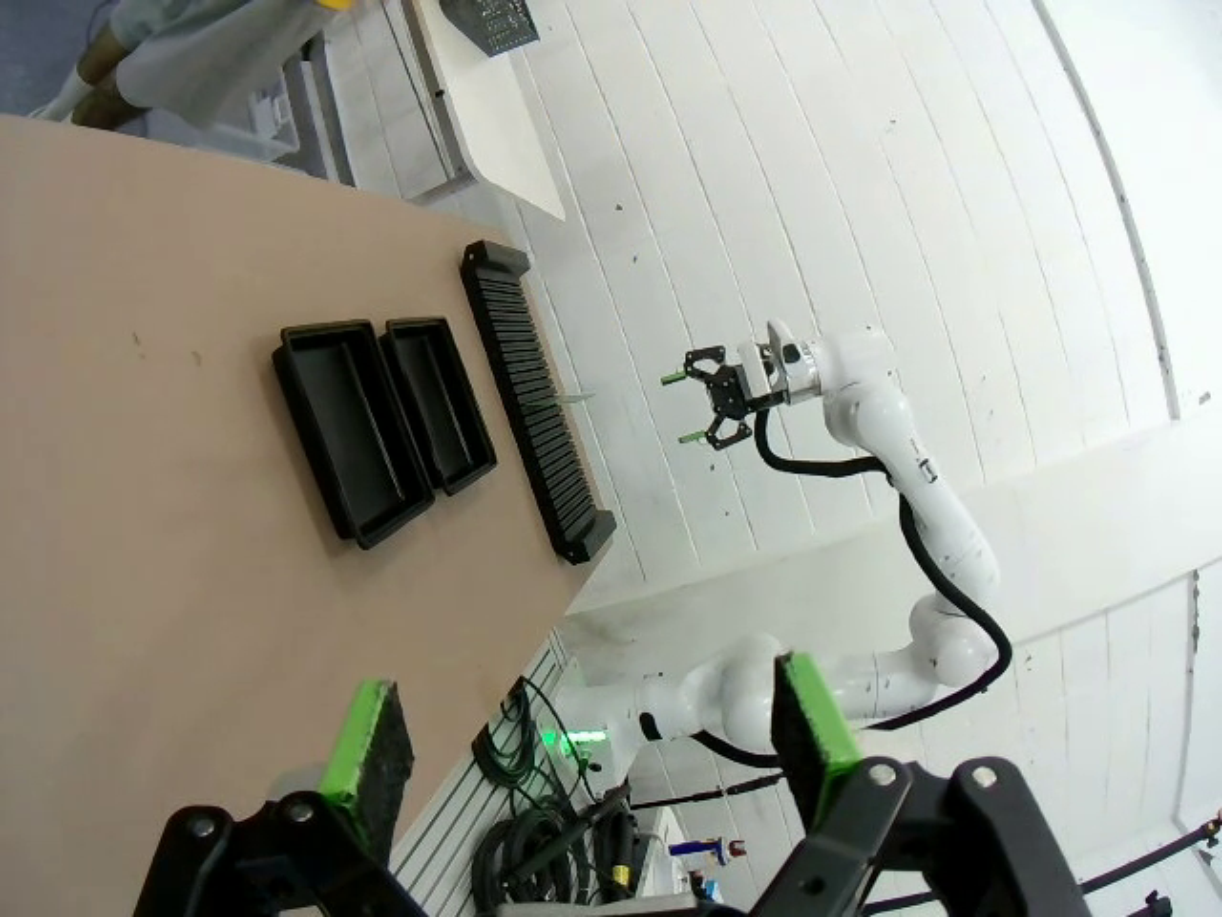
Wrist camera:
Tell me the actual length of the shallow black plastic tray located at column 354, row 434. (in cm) 19.1 cm.
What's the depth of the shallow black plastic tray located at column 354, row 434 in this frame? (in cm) 60.5 cm.
